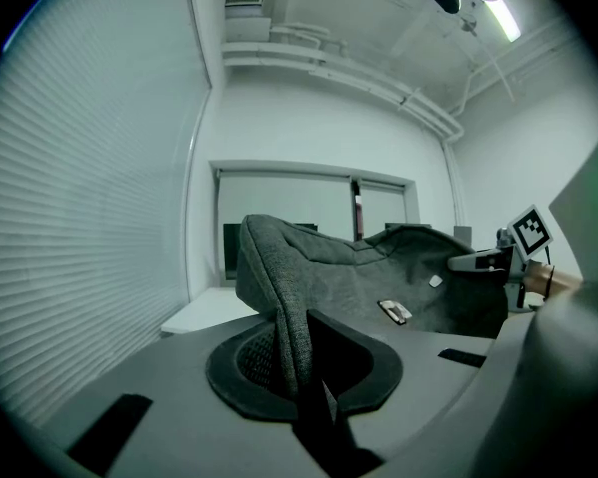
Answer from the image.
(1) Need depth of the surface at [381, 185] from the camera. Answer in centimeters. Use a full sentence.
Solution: The estimated depth of the surface at [381, 185] from the camera is 154.7 centimeters.
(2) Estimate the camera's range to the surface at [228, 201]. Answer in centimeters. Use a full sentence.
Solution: Relative to the camera, the surface at [228, 201] sits at a depth of 113.8 centimeters.
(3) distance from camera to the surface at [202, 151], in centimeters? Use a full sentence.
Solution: Looking through the camera, the surface at [202, 151] is about 91.2 centimeters away.
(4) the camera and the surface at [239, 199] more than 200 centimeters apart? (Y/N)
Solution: N
